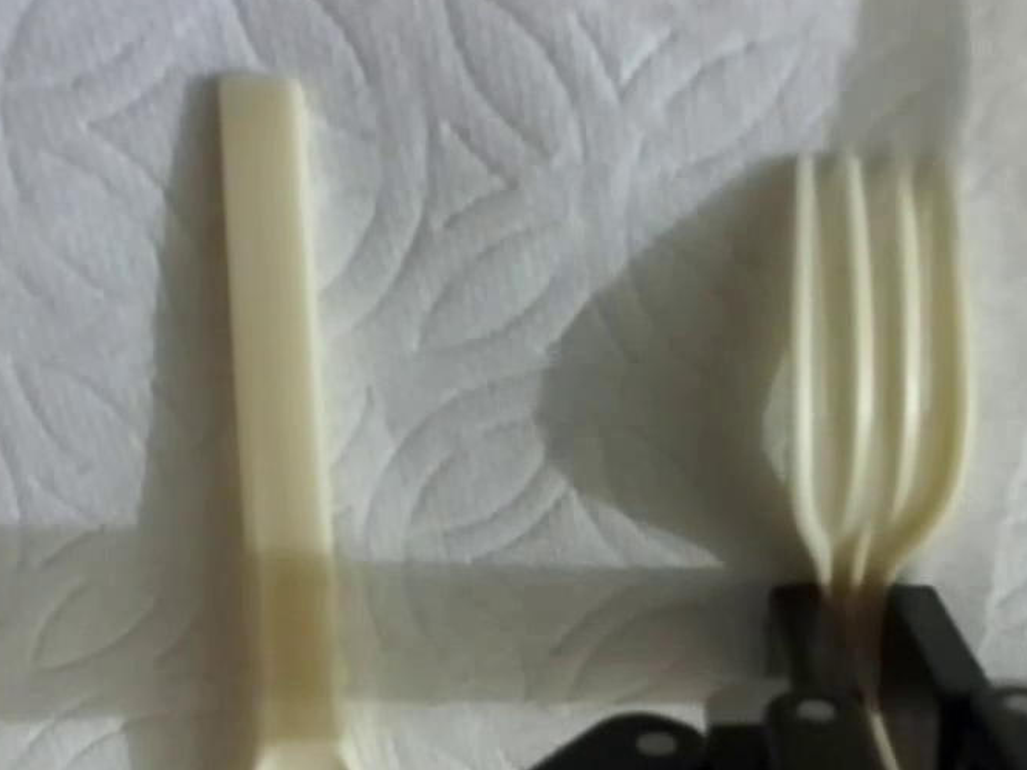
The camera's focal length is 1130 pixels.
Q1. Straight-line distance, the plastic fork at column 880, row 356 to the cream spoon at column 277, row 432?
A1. The distance is about 8.2 centimetres.

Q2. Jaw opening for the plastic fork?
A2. 2.5 centimetres, roughly.

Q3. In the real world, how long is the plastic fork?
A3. Approximately 7.7 centimetres.

